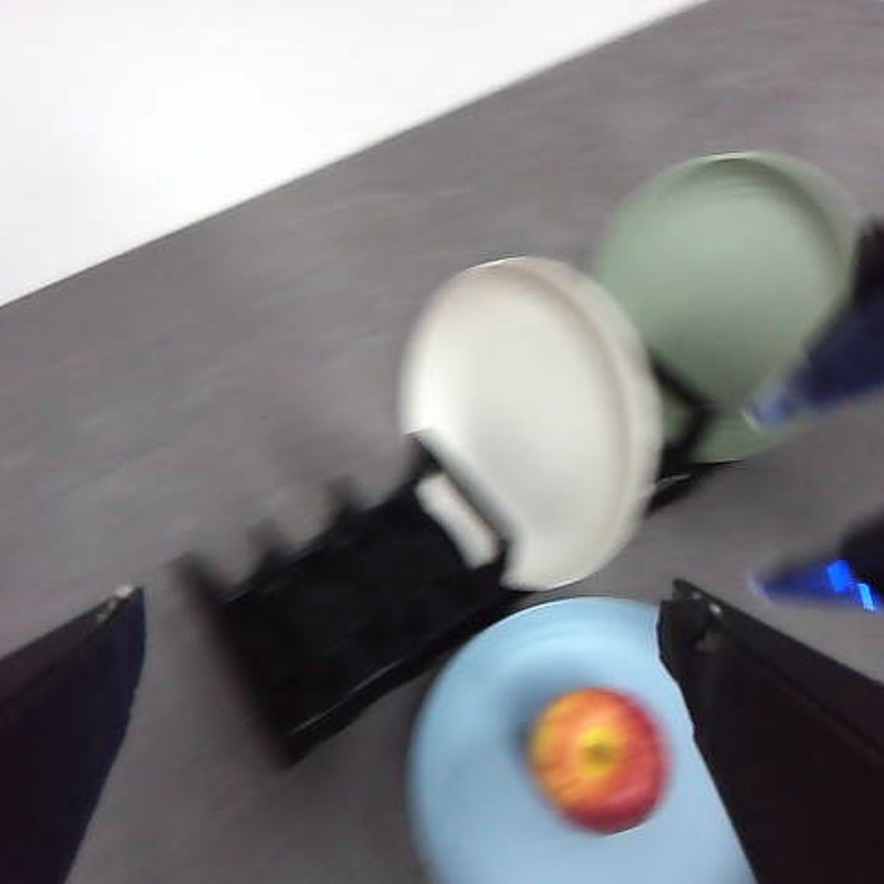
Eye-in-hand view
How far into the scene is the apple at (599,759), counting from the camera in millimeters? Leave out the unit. 430
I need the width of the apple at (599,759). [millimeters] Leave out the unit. 67
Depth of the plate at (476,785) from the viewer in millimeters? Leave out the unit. 486
